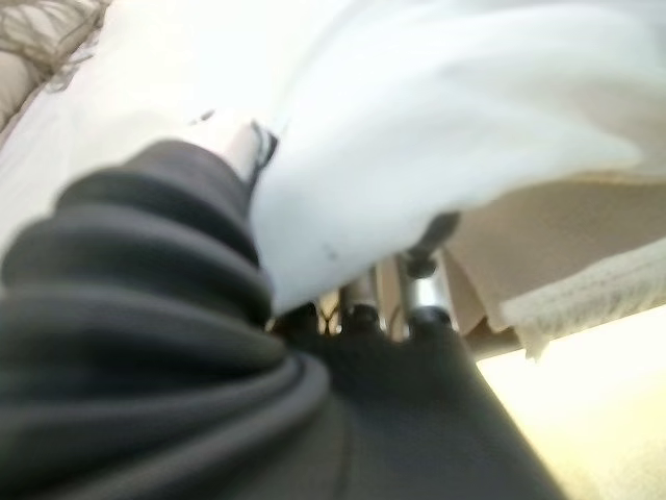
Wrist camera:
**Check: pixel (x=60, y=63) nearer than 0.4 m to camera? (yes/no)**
no

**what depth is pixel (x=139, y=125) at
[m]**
0.452 m

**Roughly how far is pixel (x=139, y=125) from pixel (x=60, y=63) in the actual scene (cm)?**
59.7 cm

